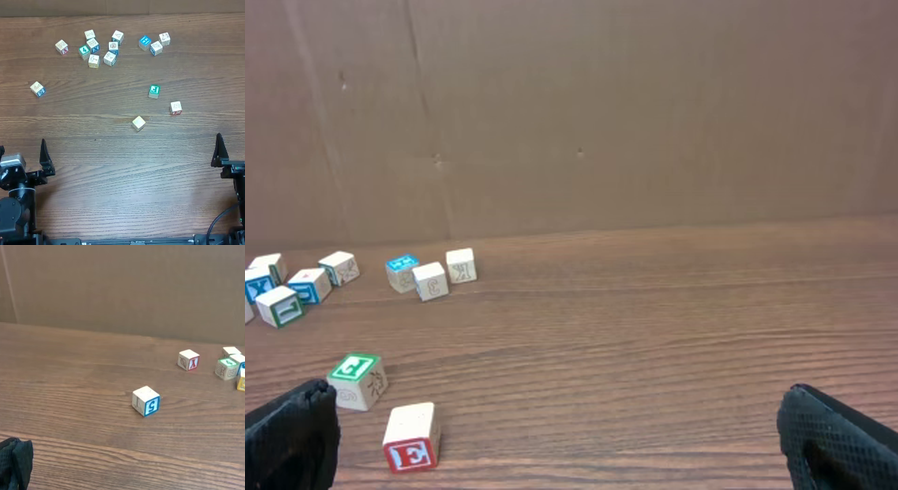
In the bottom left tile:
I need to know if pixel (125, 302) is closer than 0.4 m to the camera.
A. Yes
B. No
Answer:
B.
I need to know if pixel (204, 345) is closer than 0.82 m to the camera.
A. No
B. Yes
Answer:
B.
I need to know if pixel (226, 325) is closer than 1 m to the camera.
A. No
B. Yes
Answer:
B.
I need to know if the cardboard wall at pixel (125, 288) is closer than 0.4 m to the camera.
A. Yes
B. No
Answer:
B.
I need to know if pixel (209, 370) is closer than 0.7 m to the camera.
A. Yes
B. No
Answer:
A.
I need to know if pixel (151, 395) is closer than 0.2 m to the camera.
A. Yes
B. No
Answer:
B.
